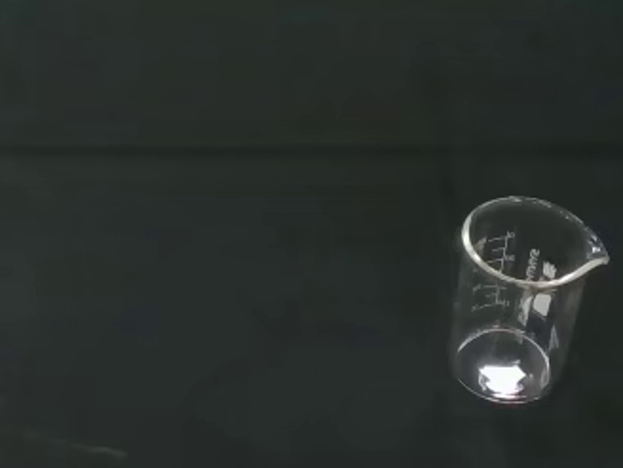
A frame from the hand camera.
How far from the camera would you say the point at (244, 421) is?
0.640 meters
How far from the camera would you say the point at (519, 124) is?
0.840 meters
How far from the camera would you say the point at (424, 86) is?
0.874 meters
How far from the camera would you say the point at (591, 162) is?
0.810 meters
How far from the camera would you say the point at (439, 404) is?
0.650 meters
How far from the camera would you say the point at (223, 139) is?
0.823 meters
